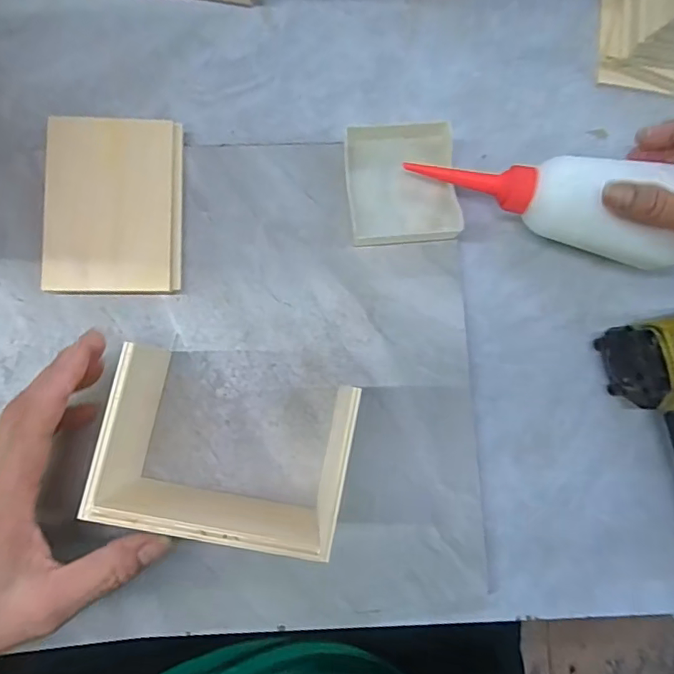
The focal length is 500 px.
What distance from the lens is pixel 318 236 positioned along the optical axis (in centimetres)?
32.8

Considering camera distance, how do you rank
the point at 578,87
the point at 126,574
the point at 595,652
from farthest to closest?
the point at 595,652
the point at 578,87
the point at 126,574

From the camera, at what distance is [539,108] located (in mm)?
360

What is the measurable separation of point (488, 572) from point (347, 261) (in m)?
0.22

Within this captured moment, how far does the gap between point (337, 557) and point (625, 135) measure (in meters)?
0.35

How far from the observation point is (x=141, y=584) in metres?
0.29

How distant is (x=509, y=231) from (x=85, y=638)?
1.224 feet

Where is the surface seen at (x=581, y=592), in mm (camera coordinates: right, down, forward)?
(162, 169, 330)

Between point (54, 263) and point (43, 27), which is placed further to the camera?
point (43, 27)

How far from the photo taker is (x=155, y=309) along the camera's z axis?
1.026 ft

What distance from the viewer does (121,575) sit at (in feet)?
0.78

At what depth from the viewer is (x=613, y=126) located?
362mm

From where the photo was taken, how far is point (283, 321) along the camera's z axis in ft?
1.05

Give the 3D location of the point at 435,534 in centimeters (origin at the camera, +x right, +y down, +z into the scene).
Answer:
(6.2, 12.4, 31.3)

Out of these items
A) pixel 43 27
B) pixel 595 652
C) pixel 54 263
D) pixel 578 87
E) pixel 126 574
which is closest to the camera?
pixel 126 574

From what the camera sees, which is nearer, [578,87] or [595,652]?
[578,87]

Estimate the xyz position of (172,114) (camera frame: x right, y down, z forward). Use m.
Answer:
(-0.110, -0.149, 0.333)

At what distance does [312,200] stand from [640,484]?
0.29m

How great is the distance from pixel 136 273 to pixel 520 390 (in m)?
0.26

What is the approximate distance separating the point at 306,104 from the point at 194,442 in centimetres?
23.8

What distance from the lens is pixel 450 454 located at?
0.32m

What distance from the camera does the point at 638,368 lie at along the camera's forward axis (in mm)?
308
